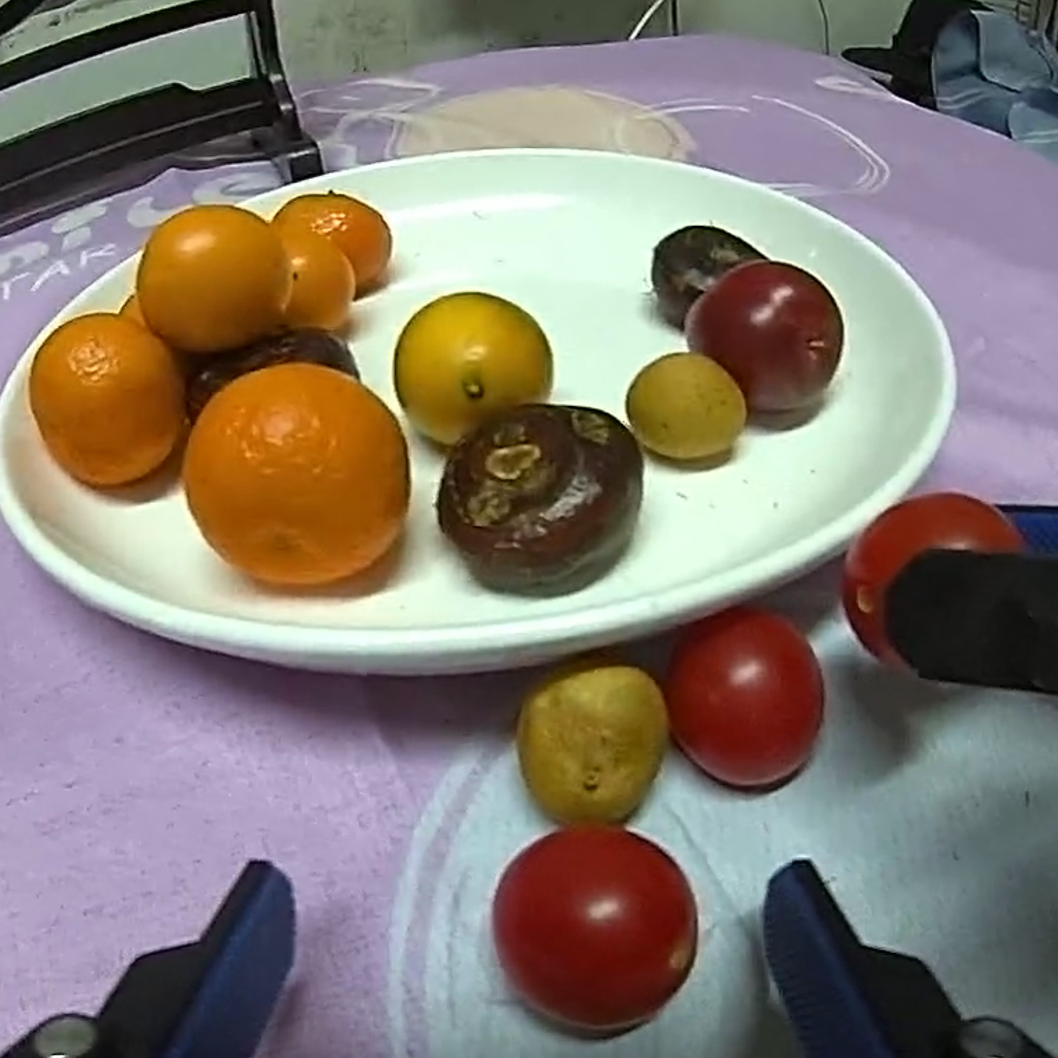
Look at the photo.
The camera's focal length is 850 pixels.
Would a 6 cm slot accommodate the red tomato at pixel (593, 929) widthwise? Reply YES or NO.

YES.

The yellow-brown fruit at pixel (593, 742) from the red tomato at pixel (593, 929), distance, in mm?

Roughly 33 mm.

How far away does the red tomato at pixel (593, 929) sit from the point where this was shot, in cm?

Roughly 10.9 cm.

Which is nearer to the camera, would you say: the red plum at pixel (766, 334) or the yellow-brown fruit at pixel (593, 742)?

The yellow-brown fruit.

